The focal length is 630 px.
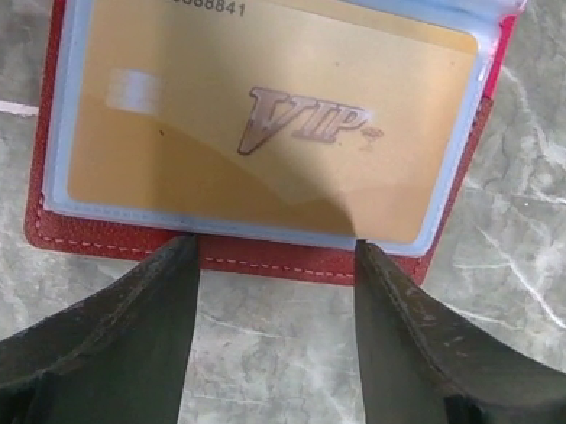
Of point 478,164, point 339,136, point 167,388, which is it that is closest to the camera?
point 167,388

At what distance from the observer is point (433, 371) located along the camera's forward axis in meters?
0.074

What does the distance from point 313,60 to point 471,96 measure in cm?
4.1

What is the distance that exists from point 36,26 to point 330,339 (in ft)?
0.368

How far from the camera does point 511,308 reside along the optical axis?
0.193 meters

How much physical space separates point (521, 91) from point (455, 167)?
29 millimetres

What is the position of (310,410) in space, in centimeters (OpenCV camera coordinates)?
(0.9, 5.9, 19.1)

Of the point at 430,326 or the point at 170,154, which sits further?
the point at 170,154

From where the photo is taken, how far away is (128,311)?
0.097 metres

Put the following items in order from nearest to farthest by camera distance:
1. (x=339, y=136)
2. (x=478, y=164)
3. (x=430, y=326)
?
(x=430, y=326) → (x=339, y=136) → (x=478, y=164)

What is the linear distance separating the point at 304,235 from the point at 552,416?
11.2cm

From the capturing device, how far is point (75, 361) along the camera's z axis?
3.08 inches

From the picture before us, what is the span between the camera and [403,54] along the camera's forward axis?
0.140 meters

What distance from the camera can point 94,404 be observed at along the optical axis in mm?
79

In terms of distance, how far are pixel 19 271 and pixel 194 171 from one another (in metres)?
0.051

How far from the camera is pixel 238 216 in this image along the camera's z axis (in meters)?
0.147

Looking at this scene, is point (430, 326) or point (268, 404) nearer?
point (430, 326)

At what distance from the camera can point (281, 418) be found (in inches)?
7.47

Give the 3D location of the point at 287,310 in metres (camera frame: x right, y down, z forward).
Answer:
(0.001, 0.027, 0.174)

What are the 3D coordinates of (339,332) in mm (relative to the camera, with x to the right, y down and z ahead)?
(16, 34, 181)

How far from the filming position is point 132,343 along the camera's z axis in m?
0.096

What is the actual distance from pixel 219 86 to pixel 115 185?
32mm
